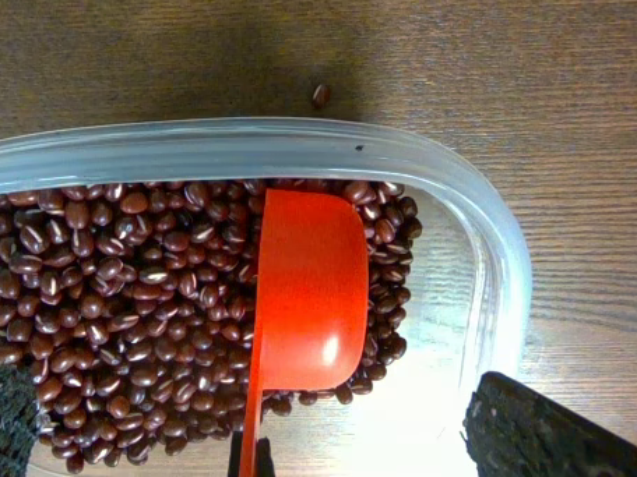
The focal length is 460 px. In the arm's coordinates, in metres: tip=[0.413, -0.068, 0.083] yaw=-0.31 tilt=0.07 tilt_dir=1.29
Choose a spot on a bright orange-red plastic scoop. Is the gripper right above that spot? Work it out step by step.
Bright orange-red plastic scoop: at (313, 254)
Spot straight below the gripper: (258, 338)
Gap right in the picture ≈ 0.014 m
Gap up in the picture ≈ 0.019 m
Picture right, in the arm's axes = (cos(yaw), sin(yaw)) = (cos(-0.31), sin(-0.31)) = (0.952, -0.305)
Picture up, in the arm's axes = (-sin(yaw), cos(yaw)) = (0.305, 0.952)
Move = gap right * picture right + gap up * picture up = 0.014 * (0.952, -0.305) + 0.019 * (0.305, 0.952) = (0.019, 0.014) m
Goal = tip + move = (0.413, -0.068) + (0.019, 0.014) = (0.432, -0.054) m
Length of the move = sqrt(0.019^2 + 0.014^2) = 0.024 m
Lined up (within 0.02 m)? 0.024 >= 0.02, so no
